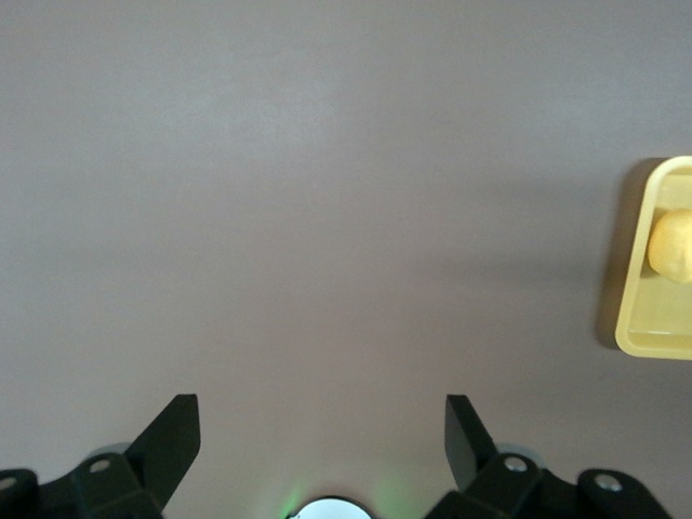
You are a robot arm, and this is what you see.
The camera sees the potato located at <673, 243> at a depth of 20 inches.
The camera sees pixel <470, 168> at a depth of 21 inches.
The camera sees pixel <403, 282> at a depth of 23 inches.
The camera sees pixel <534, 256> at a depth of 22 inches.
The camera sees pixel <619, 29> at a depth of 19 inches.
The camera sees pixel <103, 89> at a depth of 22 inches.
